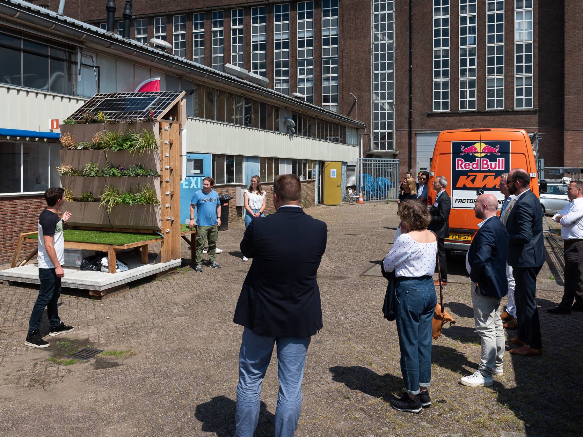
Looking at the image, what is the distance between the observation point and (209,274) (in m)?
10.7

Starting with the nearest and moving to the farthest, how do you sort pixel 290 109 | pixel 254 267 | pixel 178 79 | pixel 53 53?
1. pixel 254 267
2. pixel 53 53
3. pixel 178 79
4. pixel 290 109

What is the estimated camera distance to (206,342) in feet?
20.9

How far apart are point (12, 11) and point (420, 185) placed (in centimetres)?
1043

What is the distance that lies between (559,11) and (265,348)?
44.4m

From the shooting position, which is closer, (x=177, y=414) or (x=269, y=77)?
(x=177, y=414)

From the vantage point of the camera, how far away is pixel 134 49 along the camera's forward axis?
48.3 feet

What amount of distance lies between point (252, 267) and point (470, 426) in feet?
7.31

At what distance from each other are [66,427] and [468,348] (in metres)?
4.30

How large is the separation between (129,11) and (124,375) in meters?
18.7

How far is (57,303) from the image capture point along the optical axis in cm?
691

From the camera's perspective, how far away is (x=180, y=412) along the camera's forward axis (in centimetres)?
449

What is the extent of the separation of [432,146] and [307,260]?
40.9m

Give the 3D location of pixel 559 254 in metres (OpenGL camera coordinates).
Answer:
(6.73, -0.92, -13.97)

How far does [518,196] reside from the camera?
6.25 m

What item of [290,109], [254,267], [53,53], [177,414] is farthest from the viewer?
[290,109]

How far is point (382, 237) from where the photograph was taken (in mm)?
17415

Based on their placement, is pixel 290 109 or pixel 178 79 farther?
pixel 290 109

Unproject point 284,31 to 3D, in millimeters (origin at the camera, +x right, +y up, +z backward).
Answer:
(-609, 15235, -44889)

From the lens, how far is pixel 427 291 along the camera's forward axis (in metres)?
4.46

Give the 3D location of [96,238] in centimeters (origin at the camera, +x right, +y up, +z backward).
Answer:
(-336, -34, -936)

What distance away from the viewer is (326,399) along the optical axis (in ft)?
15.7

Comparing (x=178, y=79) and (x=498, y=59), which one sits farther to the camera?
(x=498, y=59)
